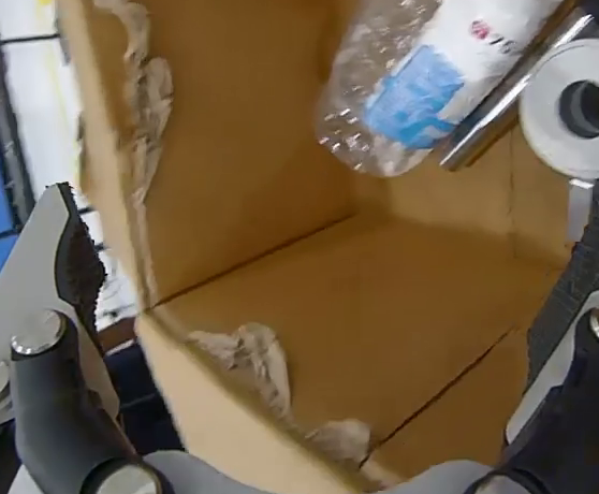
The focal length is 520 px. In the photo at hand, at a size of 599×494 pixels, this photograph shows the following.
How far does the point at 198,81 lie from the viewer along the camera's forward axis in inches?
11.00

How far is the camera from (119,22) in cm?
24.5

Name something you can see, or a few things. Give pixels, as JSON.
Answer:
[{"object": "bottle", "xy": [466, 5]}]

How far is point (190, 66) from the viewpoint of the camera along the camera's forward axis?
0.275 meters

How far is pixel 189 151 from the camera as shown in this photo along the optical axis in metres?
0.288

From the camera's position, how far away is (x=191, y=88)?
10.98 inches

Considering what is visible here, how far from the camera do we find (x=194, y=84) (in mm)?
279
